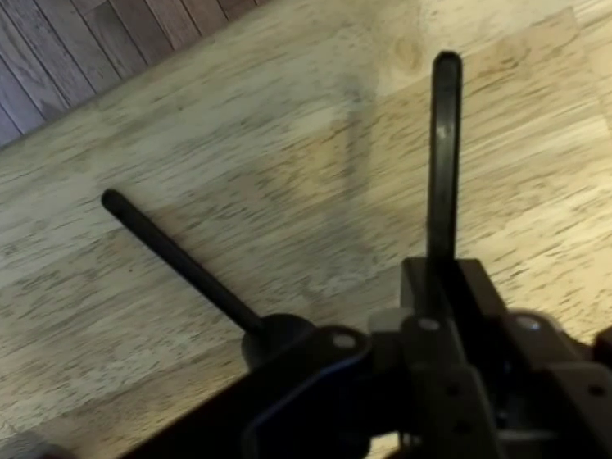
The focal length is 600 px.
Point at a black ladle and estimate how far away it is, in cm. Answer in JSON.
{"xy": [445, 158], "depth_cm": 16.3}
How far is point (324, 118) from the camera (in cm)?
21.5
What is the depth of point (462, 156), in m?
0.222
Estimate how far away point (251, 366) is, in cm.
25.2
